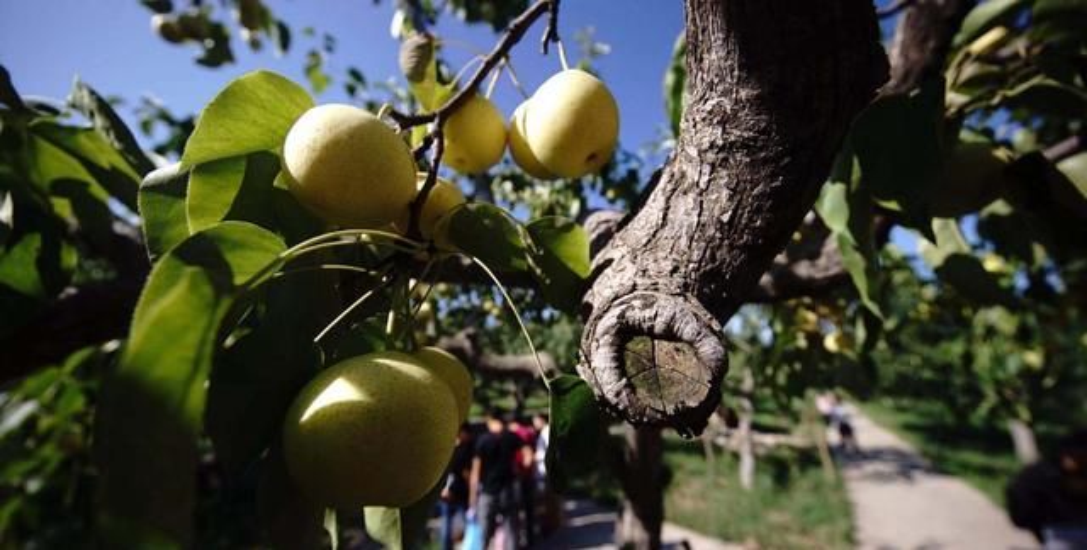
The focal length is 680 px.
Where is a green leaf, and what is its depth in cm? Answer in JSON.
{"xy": [267, 365], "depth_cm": 30.9}
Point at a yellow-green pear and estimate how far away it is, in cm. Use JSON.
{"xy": [371, 432], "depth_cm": 28.2}
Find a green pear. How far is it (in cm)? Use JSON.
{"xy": [349, 167], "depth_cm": 32.4}
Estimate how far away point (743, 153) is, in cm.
31.2
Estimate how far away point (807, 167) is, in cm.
30.7
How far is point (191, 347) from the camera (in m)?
0.227
